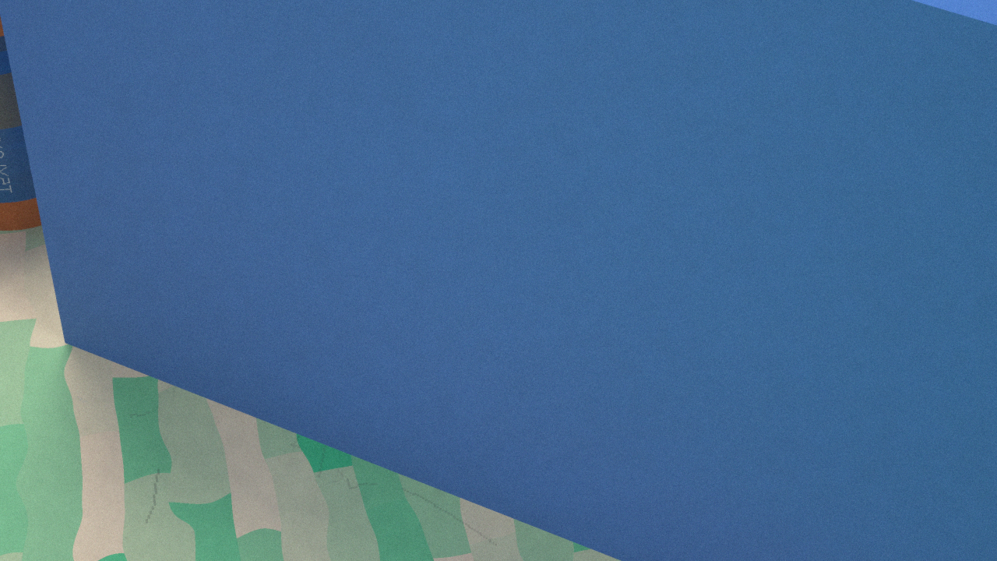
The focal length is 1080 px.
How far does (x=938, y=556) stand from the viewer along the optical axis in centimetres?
31.8

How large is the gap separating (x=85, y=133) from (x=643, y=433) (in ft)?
0.63

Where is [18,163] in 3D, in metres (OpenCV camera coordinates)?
(-0.187, -0.046, 0.423)

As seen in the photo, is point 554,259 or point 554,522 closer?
point 554,259

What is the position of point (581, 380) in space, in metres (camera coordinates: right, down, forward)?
(0.025, 0.030, 0.323)

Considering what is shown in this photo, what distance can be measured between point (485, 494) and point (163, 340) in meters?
0.13

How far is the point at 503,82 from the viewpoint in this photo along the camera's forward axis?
266 millimetres

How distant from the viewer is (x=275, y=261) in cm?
33.7

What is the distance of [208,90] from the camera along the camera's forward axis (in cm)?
30.1

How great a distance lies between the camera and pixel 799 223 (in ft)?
0.86

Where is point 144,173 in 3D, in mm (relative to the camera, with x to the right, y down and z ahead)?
(-108, -33, 332)

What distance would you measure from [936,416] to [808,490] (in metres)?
0.05

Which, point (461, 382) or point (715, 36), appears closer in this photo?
point (715, 36)

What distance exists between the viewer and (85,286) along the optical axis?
379 millimetres

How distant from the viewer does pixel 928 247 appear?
254 millimetres

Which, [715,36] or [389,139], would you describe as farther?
[389,139]

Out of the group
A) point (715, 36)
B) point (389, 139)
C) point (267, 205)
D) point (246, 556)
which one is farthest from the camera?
point (246, 556)

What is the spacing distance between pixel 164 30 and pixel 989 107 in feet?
0.68

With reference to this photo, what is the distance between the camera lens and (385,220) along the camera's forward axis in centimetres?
30.9

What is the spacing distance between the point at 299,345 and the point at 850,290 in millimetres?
178

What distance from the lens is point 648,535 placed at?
35.9 cm

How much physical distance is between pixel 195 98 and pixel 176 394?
0.441 ft

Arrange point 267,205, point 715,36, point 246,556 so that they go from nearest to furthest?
point 715,36 → point 267,205 → point 246,556
